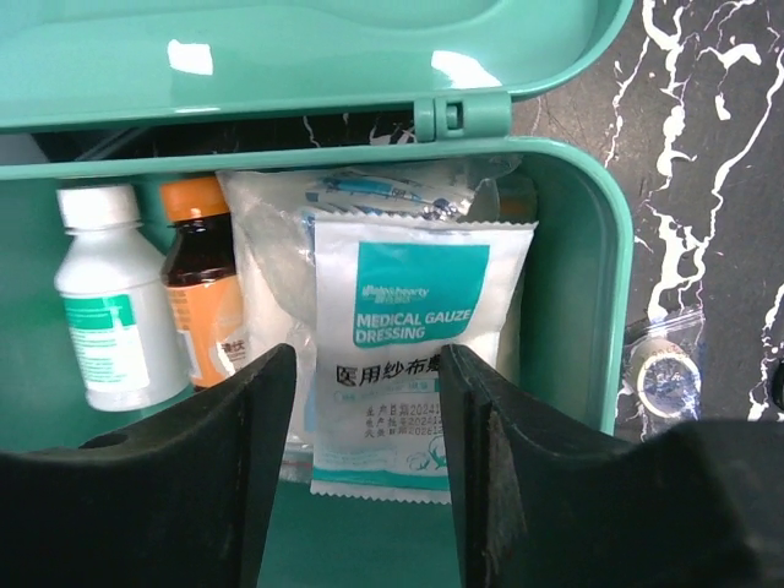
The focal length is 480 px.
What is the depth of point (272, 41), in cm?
11.1
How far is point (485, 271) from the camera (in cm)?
12.8
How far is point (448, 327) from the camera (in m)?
0.136
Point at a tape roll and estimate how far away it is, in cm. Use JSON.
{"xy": [665, 379], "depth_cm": 22.2}
